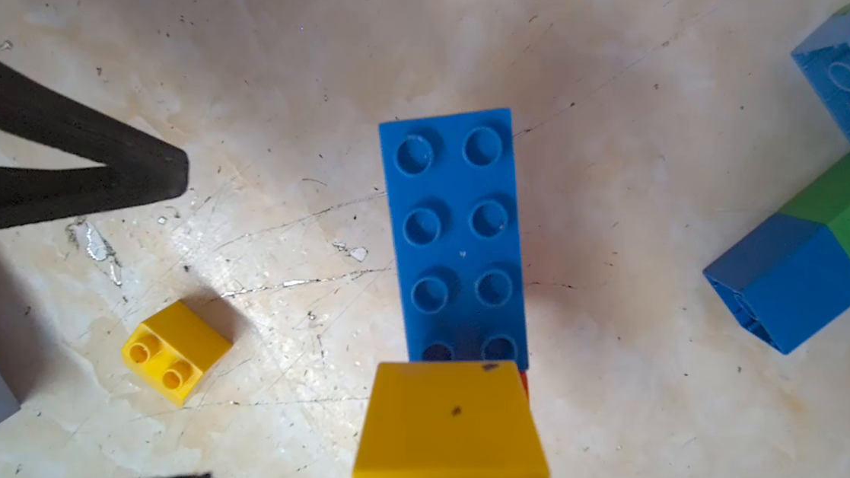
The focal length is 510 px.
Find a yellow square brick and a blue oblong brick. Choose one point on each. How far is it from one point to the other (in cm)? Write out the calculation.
Yellow square brick: pixel (449, 428), depth ≈ 9.0 cm
Blue oblong brick: pixel (453, 231), depth ≈ 12.7 cm
Gap across the image ≈ 3.4 cm
Depth gap = 12.7 − 9.0 = 3.7 cm
Straight-line distance = √(gap across the image² + depth gap²) = √(3.4² + 3.7²) = 5.0 cm
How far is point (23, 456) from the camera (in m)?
0.251
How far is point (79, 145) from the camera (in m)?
0.123
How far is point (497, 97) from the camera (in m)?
0.215
